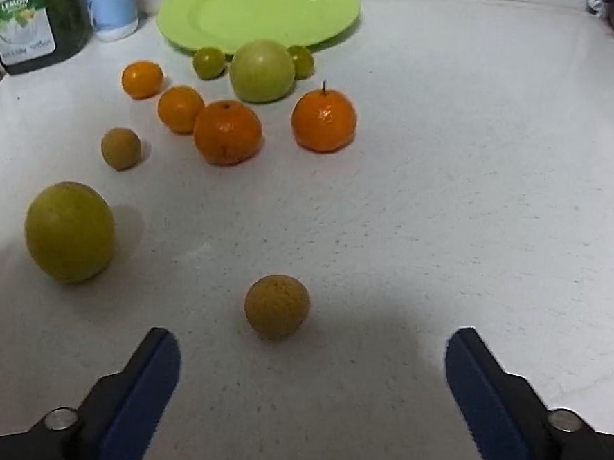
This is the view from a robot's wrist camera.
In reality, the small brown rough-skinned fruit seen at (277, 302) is 2.7 cm wide.
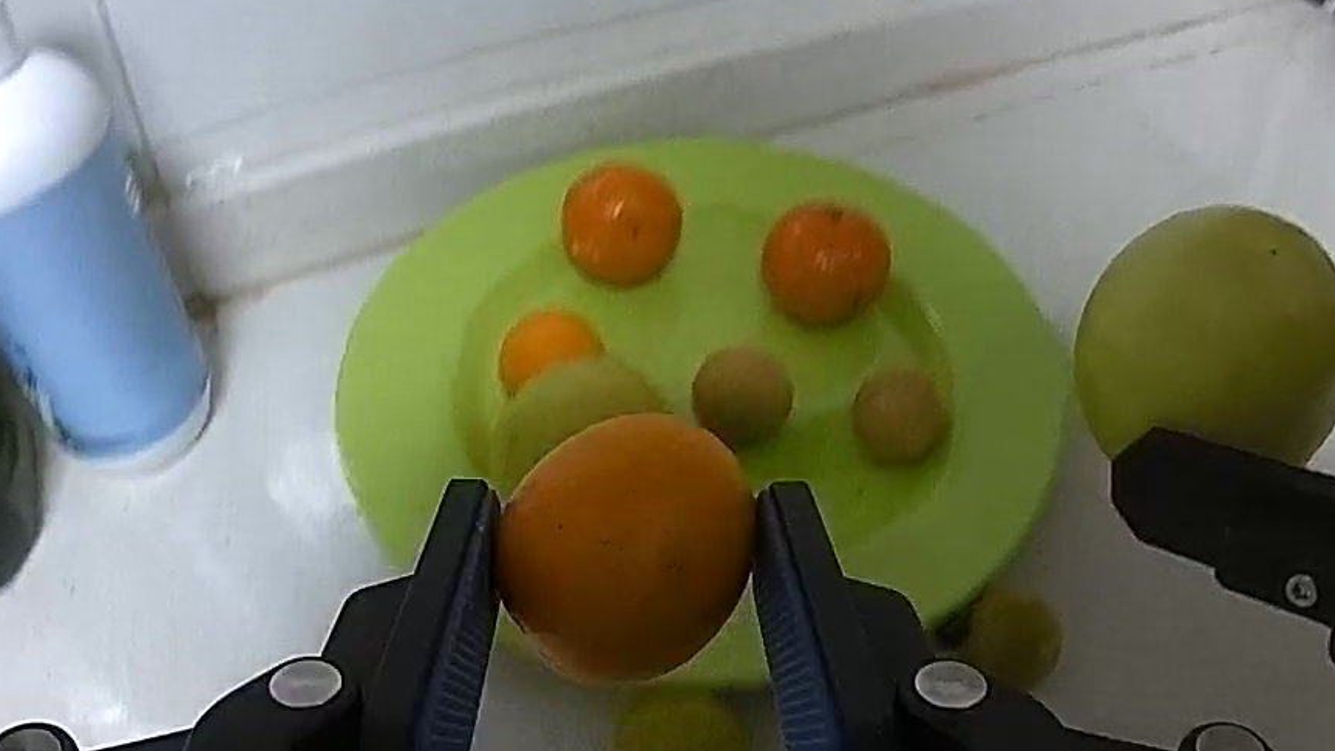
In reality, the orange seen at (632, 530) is 3.2 cm wide.
